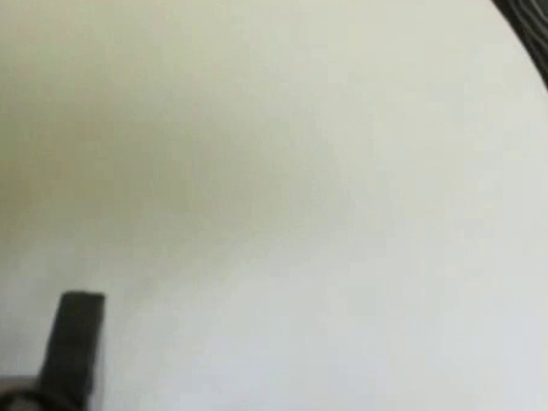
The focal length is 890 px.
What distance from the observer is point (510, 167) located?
29.3cm

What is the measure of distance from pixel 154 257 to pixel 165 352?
0.079ft

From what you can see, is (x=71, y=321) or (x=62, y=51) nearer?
(x=71, y=321)

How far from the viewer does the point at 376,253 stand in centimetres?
25.2

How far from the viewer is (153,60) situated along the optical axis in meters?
0.239

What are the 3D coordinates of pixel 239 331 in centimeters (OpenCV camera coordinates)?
(-0.9, 3.2, 22.3)

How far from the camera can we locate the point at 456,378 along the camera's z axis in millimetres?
249

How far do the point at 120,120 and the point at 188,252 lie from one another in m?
0.038

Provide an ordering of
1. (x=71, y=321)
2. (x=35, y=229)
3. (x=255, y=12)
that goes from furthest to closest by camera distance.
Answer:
(x=255, y=12) → (x=35, y=229) → (x=71, y=321)

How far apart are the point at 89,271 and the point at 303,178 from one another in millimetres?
68

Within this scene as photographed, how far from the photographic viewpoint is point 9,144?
21.6cm

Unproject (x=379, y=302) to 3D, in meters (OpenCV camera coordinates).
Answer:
(0.028, 0.026, 0.246)

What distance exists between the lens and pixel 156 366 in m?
0.209

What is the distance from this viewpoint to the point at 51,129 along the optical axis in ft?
0.723

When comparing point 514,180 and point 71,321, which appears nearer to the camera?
point 71,321

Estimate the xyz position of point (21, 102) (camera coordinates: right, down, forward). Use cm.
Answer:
(-6.4, -2.6, 22.0)

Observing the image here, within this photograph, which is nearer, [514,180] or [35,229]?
[35,229]

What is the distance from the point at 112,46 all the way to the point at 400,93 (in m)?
0.092

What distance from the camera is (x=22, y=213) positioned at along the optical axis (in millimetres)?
213

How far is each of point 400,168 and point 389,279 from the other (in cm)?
3.6

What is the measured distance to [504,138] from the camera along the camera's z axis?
297 mm

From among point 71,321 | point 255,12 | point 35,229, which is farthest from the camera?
point 255,12
